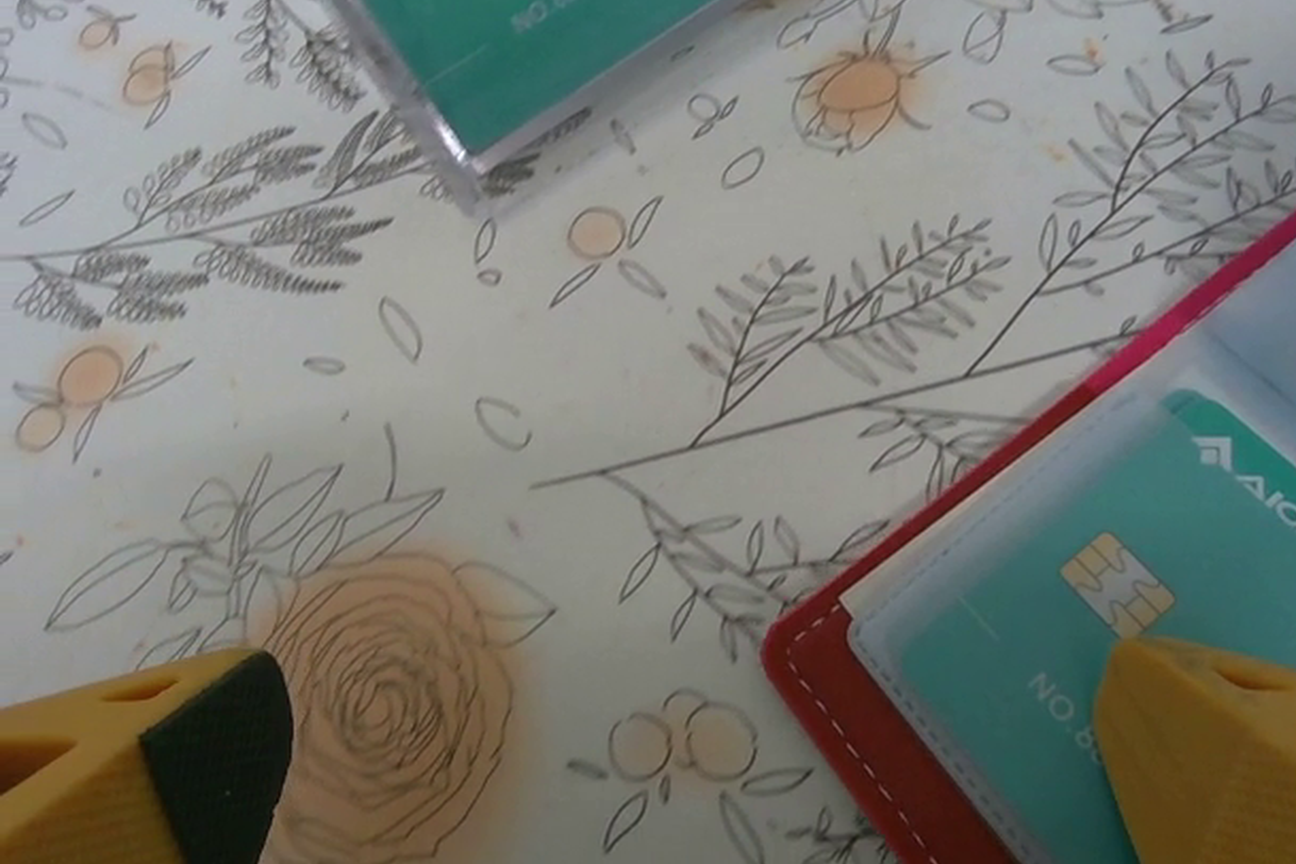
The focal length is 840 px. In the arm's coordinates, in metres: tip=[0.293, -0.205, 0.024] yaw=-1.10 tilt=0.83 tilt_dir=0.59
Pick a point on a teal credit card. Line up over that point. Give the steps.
Teal credit card: pixel (1001, 641)
Spot straight below the gripper: (706, 689)
Gap right in the picture ≈ 0.037 m
Gap up in the picture ≈ 0.005 m
Picture right, in the arm's axes = (cos(yaw), sin(yaw)) = (cos(-1.10), sin(-1.10)) = (0.454, -0.891)
Picture up, in the arm's axes = (-sin(yaw), cos(yaw)) = (0.891, 0.454)
Move = gap right × picture right + gap up × picture up = 0.037 × (0.454, -0.891) + 0.005 × (0.891, 0.454) = (0.021, -0.031) m
Target = tip + move = (0.293, -0.205) + (0.021, -0.031) = (0.314, -0.236) m
Distance to move = √(0.021² + (-0.031)²) = 0.037 m
Lined up to begin with (within 0.02 m)? 0.037 ≥ 0.02, so no
